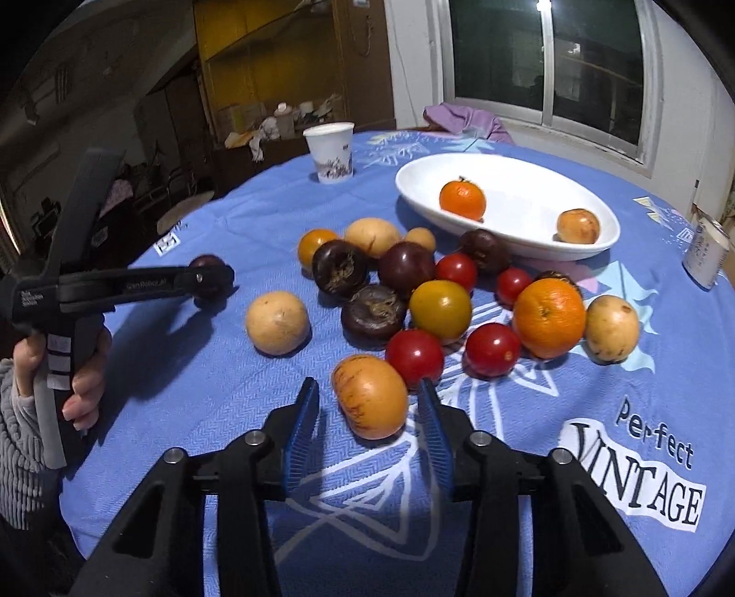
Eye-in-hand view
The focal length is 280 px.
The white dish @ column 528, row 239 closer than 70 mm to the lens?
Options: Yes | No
No

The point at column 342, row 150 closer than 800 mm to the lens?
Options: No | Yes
Yes

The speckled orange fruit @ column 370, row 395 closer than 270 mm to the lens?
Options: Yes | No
Yes

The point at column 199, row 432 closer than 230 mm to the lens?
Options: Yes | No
Yes

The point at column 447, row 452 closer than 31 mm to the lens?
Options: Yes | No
No

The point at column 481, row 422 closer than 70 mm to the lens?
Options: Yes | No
No

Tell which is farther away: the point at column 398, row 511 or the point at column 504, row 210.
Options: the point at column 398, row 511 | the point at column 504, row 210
the point at column 504, row 210

